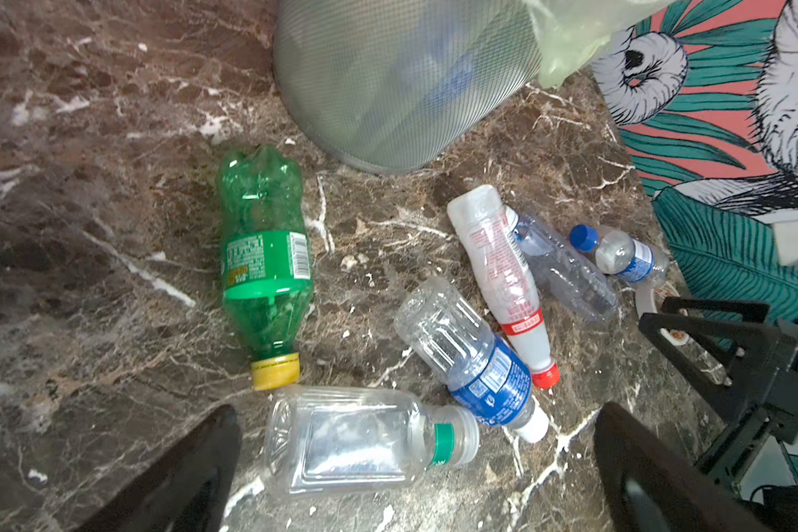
In an image editor, if I drag the green bottle seen at 265,262 horizontally until it overlaps the gripper, which direction, left or right, do I drag?
Answer:
Right
From the camera's view, which way, left or right, would the gripper need to slide to meet the green bottle seen at 265,262?
Answer:
Left
